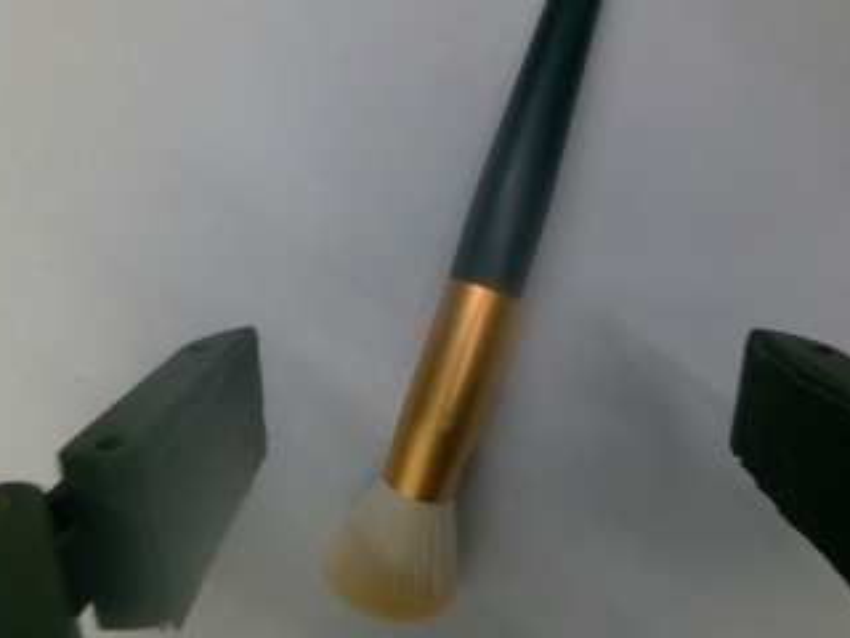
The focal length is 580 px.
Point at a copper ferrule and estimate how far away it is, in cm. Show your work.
Pixel: (452, 389)
Edge pixels: (415, 499), (485, 290)
Apparent size = √((485 − 415)² + (499 − 290)²) = 220 px
True size ≈ 4.6 cm
Distance from the camera = focal length × true size / apparent size = 580 × 4.6 / 220 = 12.1 cm
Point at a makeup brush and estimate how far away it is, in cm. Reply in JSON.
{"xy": [394, 548], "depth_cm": 11.7}
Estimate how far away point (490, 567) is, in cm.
14.3
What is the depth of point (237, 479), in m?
0.087
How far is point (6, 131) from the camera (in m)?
0.146
